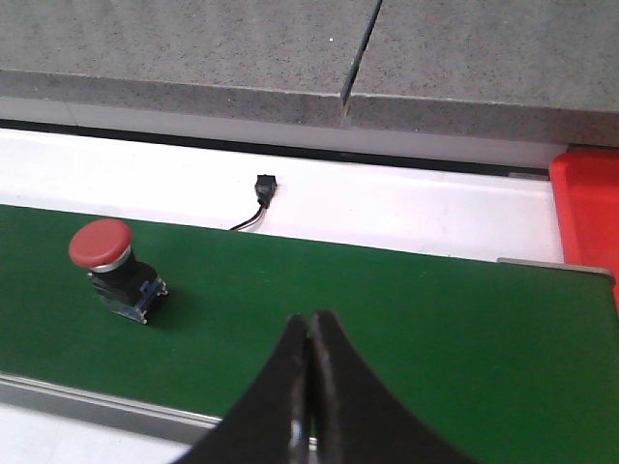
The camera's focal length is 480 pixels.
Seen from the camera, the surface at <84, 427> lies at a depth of 0.37 metres.
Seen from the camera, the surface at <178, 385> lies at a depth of 0.31 metres.
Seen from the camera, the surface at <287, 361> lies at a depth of 0.09 metres.
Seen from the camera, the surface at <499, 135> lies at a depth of 0.46 metres.
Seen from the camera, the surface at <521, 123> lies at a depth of 0.44 metres.
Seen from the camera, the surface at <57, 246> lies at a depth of 0.40 metres.
